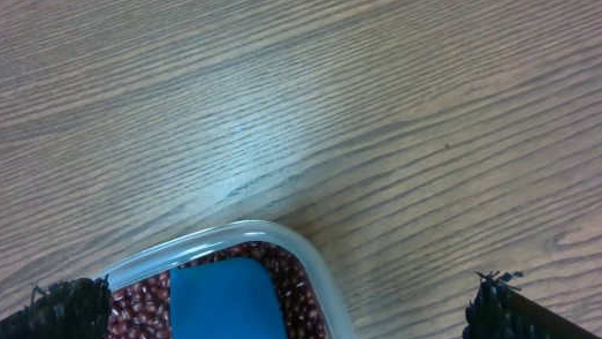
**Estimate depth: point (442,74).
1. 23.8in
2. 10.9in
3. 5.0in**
2

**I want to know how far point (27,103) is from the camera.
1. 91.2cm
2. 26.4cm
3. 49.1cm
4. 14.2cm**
2

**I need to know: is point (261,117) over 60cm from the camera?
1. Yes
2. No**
2

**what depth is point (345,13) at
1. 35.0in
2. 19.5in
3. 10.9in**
3

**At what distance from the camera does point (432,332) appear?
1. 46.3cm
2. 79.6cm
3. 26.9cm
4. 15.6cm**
3

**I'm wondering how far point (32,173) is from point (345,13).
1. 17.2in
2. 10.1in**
2

